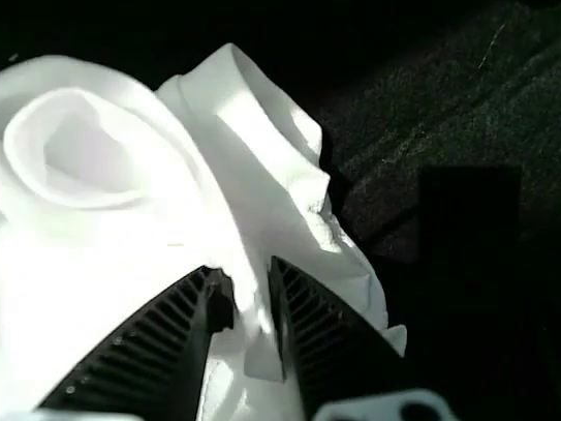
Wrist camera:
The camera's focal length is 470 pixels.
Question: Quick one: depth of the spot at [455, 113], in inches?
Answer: 6.3 in

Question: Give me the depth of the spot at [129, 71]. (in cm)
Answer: 15.4 cm

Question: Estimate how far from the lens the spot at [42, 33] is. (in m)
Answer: 0.150 m

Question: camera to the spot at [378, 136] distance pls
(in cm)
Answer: 16.1 cm

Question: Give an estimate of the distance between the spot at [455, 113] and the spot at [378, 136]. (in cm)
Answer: 2.6 cm

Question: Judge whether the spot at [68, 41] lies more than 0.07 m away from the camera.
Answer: yes

